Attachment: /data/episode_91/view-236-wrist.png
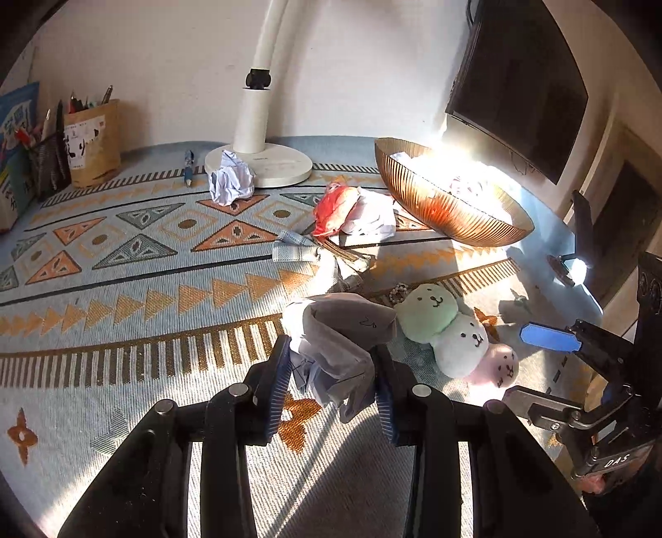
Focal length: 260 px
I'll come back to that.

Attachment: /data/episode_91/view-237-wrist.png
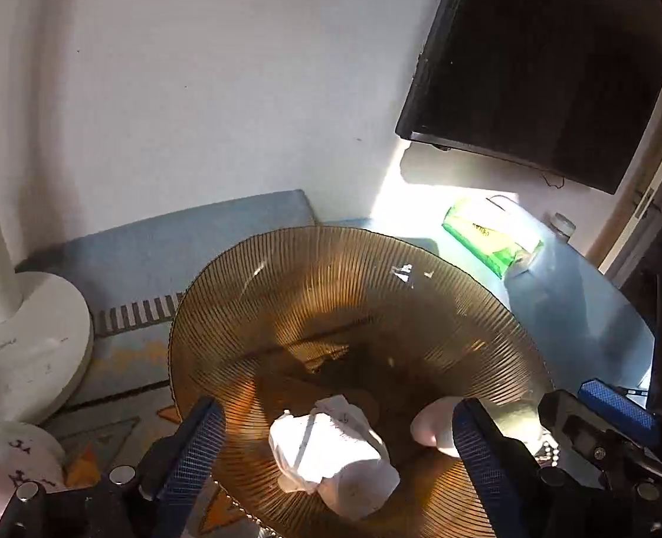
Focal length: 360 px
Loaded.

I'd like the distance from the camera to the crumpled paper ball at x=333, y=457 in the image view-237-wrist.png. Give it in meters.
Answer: 0.16 m
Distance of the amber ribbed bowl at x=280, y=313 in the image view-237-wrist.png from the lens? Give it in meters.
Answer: 0.30 m
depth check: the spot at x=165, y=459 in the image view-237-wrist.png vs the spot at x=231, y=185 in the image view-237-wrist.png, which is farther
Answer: The spot at x=231, y=185 in the image view-237-wrist.png
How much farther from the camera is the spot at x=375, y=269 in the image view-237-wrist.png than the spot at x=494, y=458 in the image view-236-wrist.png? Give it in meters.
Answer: 0.29 m
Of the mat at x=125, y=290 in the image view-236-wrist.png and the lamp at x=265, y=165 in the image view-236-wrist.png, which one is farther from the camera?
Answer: The lamp
